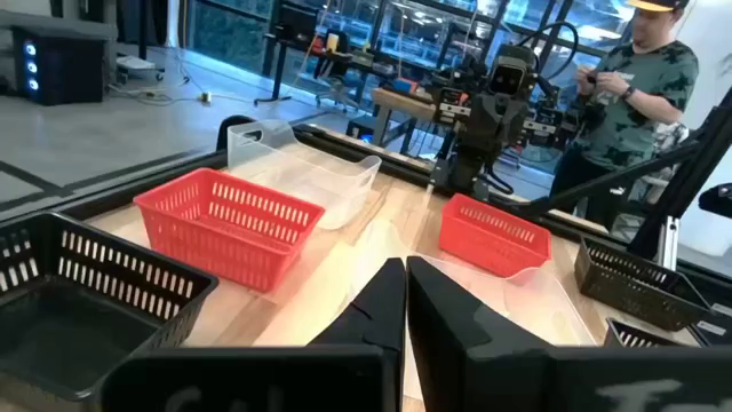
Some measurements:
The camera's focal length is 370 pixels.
<question>Which way must you shift to be aligned with the red basket at (201,230): left or right?</question>
<answer>left</answer>
<question>Across and up/down, how far is the black basket at (103,299) from where the TCP is pointing?</question>
<answer>left: 22 centimetres, down: 11 centimetres</answer>
<question>How far forward is the black basket at (103,299), measured from the fingertips along where the gripper points?</question>
<answer>15 centimetres</answer>
<question>tcp to the red basket at (201,230) along the approach axis, how far</question>
<answer>21 centimetres</answer>
